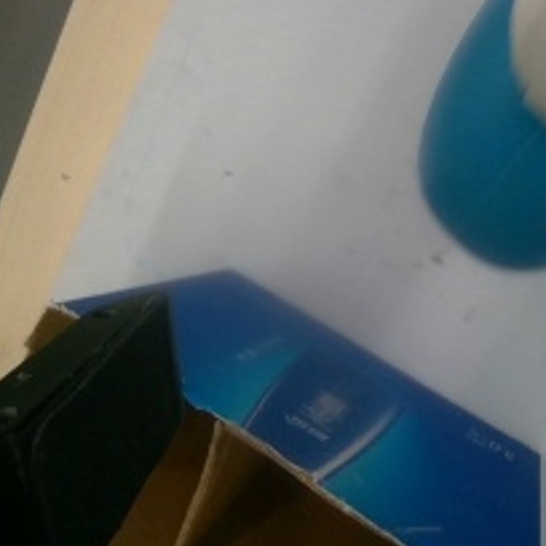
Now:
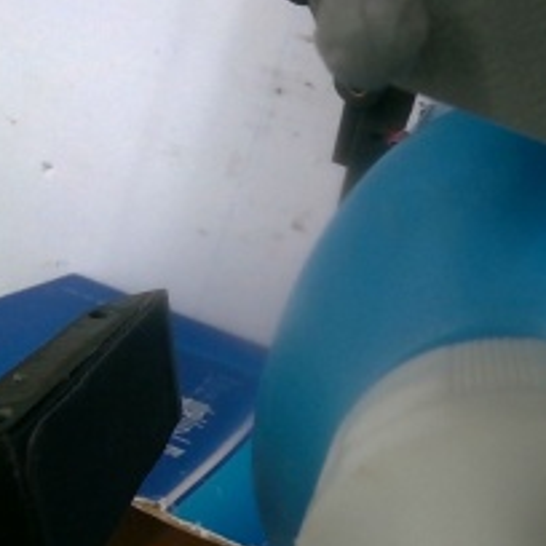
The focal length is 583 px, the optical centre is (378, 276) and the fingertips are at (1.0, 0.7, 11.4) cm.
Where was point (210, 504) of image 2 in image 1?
[352, 486]
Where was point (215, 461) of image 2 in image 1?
[354, 450]
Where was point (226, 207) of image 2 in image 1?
[375, 232]
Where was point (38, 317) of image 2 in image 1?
[193, 303]
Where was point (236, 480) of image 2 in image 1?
[373, 471]
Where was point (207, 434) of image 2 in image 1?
[345, 427]
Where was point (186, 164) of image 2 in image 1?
[346, 189]
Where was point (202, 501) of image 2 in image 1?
[345, 482]
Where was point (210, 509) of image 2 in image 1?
[352, 490]
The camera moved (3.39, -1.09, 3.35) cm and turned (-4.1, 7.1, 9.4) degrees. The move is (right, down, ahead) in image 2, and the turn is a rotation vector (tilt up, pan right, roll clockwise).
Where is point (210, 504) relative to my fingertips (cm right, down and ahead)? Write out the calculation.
Match in image 1: (352, 486)
Lens distortion: small
Corrected for the turn = (352, 486) rotated by (4.1, -7.1, -9.4) degrees = (312, 449)
Shift in x = 312 - 210 = 102 px
Pixels from centre = 312 - 378 = -66 px
Depth = (focal length * move right - pixels from centre * move ahead) / shift = (583 * 3.39 - (-66) * 3.35) / 102 = (1976.37 - (-221.1)) / 102 = 2197.47 / 102 = 21.5 cm
Right of the camera = (x - centre x) * depth / focal length = (210 - 378) * 21.5 / 583 = -6.2 cm
Down from the camera = (y - centre y) * depth / focal length = (504 - 276) * 21.5 / 583 = 8.4 cm
From the fingertips = (right, down, depth) - fingertips = (-6.2, 8.4, 21.5) - (1.0, 0.7, 11.4) = (-7.2, 7.7, 10.1) cm
If I closed now, would that point be between the fingertips? no
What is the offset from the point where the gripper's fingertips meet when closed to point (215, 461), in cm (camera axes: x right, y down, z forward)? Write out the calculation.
Match in image 1: (354, 450)
Lens distortion: small
Corrected for the turn = (354, 450) rotated by (4.1, -7.1, -9.4) degrees = (308, 414)
Shift in x = 308 - 215 = 93 px
Pixels from centre = 308 - 378 = -70 px
Depth = (focal length * move right - pixels from centre * move ahead) / shift = (583 * 3.39 - (-70) * 3.35) / 93 = (1976.37 - (-234.5)) / 93 = 2210.87 / 93 = 23.8 cm
Right of the camera = (x - centre x) * depth / focal length = (215 - 378) * 23.8 / 583 = -6.7 cm
Down from the camera = (y - centre y) * depth / focal length = (461 - 276) * 23.8 / 583 = 7.6 cm
From the fingertips = (right, down, depth) - fingertips = (-6.7, 7.6, 23.8) - (1.0, 0.7, 11.4) = (-7.7, 6.9, 12.4) cm
If I closed now, would that point be between the fingertips? no
